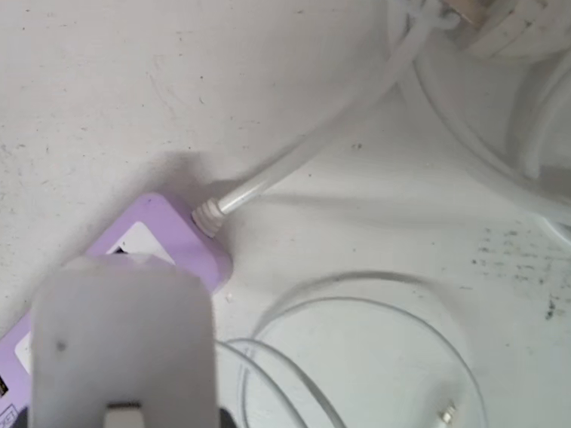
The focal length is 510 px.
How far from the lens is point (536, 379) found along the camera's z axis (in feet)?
0.781

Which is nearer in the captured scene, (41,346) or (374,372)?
(41,346)

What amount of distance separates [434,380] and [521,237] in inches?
2.45

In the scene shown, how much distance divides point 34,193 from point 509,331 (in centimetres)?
21.6

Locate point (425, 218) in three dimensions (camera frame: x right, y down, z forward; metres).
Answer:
(0.053, 0.000, 0.239)

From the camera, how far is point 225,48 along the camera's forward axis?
24.1cm

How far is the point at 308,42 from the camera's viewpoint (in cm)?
24.0

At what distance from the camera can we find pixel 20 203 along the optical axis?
0.246 m

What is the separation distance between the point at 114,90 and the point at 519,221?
0.594 feet

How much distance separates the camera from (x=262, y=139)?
0.241 m

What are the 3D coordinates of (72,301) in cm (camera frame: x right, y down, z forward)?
(-3.2, 1.3, 7.3)

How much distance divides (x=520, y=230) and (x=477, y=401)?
0.064 m

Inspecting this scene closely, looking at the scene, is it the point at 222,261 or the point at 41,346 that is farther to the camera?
the point at 222,261

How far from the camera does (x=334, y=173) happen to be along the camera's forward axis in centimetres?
24.1

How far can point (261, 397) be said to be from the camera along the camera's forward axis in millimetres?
242

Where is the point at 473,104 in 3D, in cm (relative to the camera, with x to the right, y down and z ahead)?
(7.2, -4.4, 23.8)

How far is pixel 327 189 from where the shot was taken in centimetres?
24.1

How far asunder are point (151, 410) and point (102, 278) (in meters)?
0.019

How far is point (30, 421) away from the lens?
0.071m

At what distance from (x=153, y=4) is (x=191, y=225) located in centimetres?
11.0

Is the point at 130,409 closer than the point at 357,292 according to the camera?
Yes
